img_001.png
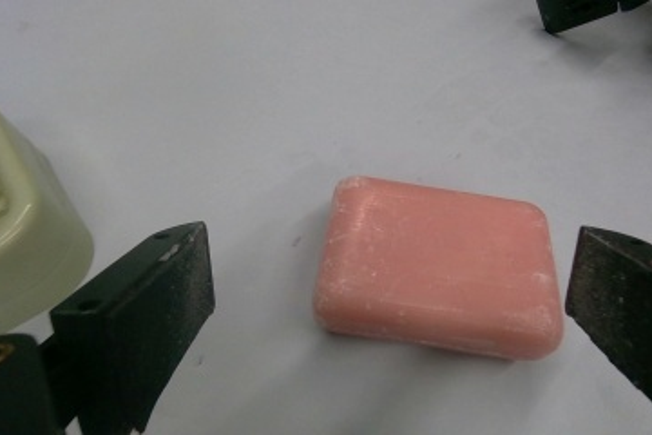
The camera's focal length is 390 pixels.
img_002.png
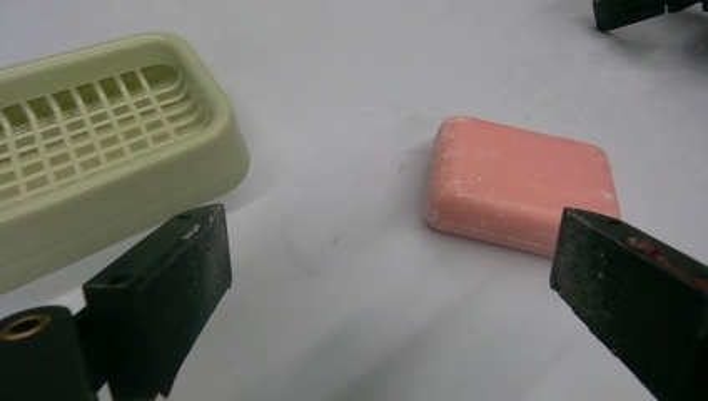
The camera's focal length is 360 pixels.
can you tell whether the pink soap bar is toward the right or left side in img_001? right
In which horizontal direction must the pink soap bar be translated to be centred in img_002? left
